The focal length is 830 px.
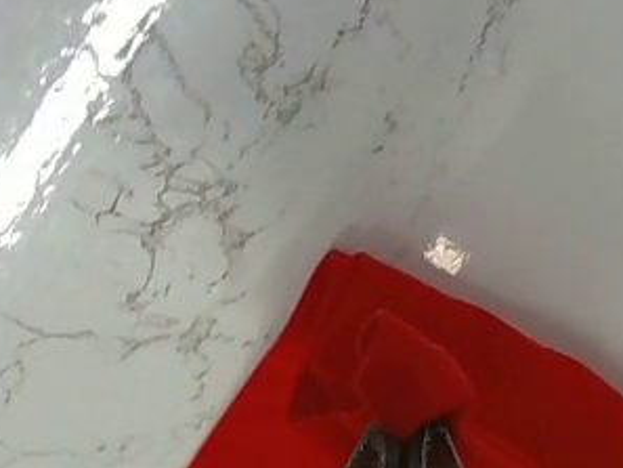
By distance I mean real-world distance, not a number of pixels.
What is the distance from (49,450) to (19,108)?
0.271 ft

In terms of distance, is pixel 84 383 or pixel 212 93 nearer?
pixel 212 93

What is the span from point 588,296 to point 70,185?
12.2 cm

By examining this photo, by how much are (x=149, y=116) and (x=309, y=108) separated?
1.29 inches

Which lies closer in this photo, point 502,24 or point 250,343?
point 502,24

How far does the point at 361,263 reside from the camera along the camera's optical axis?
191 mm

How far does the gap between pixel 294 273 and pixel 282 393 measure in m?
0.031

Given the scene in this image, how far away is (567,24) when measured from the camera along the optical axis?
0.176 m

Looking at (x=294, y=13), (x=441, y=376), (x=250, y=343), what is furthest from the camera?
(x=250, y=343)

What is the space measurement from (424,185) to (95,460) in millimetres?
106

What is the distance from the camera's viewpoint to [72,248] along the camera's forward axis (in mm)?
188

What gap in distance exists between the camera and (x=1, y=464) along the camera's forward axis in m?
0.205

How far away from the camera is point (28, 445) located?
0.204m

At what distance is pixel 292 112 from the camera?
0.590 ft

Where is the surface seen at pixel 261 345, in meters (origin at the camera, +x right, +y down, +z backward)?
(-0.012, 0.027, -0.198)

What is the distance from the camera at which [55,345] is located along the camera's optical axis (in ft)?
0.640

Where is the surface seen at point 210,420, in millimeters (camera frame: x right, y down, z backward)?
(-25, 46, -204)

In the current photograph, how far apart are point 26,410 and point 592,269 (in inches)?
5.52

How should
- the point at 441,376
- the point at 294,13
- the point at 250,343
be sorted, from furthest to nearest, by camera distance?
the point at 250,343 → the point at 294,13 → the point at 441,376

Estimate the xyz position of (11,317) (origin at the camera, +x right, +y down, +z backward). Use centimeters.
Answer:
(-6.7, 1.9, -19.3)

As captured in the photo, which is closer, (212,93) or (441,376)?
(441,376)

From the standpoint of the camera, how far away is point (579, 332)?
0.201m

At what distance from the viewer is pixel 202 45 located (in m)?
0.175
